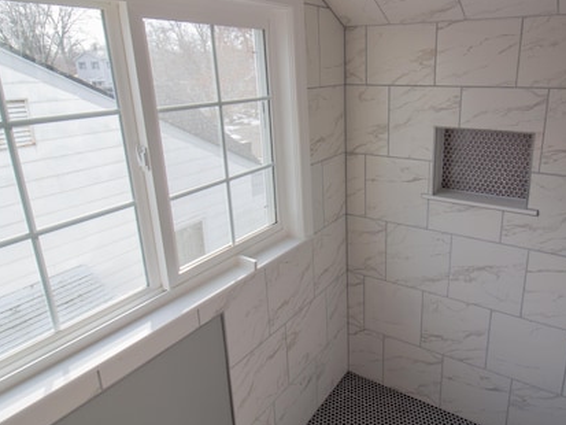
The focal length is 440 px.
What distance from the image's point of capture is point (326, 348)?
2385 mm

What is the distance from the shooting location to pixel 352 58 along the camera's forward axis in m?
2.03

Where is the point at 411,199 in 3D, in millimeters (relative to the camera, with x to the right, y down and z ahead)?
(633, -64, 2064)

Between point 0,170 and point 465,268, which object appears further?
point 465,268

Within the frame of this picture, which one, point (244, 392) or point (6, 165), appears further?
point (244, 392)

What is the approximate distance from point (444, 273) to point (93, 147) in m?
1.60

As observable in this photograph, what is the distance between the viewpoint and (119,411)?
1.39 m

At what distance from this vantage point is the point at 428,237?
2.08 meters

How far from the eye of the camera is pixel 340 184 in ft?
7.24

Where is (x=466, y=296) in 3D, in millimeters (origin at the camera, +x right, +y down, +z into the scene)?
(899, 411, 2045)

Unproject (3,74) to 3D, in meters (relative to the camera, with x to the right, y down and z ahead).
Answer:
(-0.65, -0.33, 1.12)

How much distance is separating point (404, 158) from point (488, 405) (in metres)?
1.33

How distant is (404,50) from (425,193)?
0.67 meters

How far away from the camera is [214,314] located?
1.62 metres

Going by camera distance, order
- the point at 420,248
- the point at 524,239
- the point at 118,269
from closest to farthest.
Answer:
the point at 118,269, the point at 524,239, the point at 420,248

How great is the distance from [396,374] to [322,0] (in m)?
1.99

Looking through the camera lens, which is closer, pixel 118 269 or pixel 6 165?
pixel 6 165

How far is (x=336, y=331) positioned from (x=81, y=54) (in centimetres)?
182

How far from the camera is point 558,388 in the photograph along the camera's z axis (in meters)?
1.89

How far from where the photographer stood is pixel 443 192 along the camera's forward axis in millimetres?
2033

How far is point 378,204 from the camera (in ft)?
7.17

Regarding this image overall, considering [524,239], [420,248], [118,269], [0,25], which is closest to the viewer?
[0,25]

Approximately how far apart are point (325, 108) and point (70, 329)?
1295 mm
